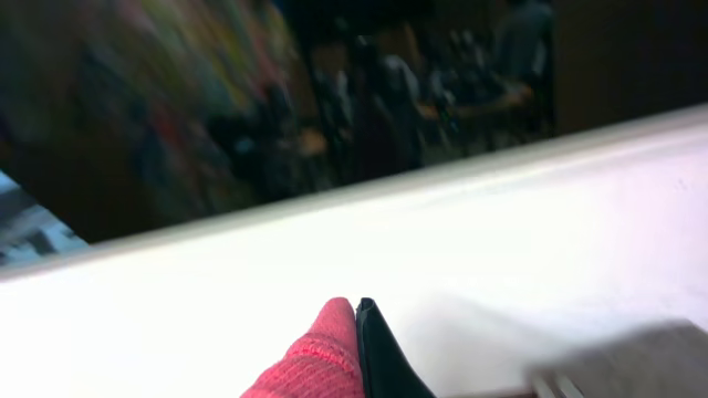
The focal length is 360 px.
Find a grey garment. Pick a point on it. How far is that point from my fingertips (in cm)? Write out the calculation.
Where the fingertips would meet: pixel (349, 329), depth ≈ 9.5 cm
Grey garment: pixel (524, 27), depth ≈ 44.4 cm
Ahead = object depth − fingertip depth = 44.4 − 9.5 = 34.9 cm
Right of the fingertips ≈ 21.7 cm
Down from the fingertips ≈ -24.7 cm
Straight-line distance = √(ahead² + right² + down²) = √(34.9² + 21.7² + (-24.7)²) = 47.9 cm
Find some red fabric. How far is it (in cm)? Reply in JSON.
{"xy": [318, 370], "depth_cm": 6.0}
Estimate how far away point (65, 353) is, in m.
0.582
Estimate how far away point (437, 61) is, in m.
0.467
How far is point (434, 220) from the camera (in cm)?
46.9
